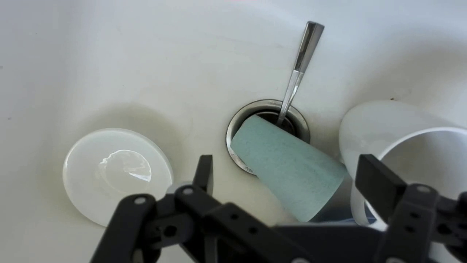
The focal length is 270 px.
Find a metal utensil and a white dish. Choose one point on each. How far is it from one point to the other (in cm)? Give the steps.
Metal utensil: at (304, 55), depth ≈ 32.4 cm
White dish: at (116, 175), depth ≈ 37.0 cm
Difference across the image ≈ 29.0 cm
Depth difference = 37.0 - 32.4 = 4.6 cm
Straight-line distance = √(difference across the image² + depth difference²) = √(29.0² + 4.6²) = 29.4 cm
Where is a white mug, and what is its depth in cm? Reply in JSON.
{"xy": [372, 124], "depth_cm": 25.6}
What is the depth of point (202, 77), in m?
0.344
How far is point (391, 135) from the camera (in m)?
0.216
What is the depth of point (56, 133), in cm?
34.6
